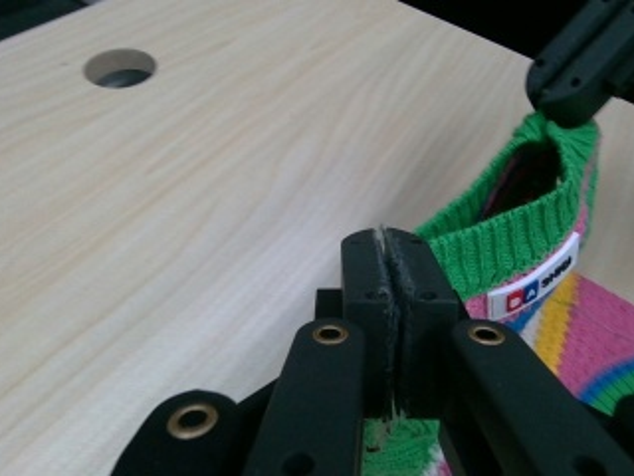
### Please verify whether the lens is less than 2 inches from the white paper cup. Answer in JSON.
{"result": null}

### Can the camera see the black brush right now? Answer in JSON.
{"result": false}

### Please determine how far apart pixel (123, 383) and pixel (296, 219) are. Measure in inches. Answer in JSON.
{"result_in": 4.8}

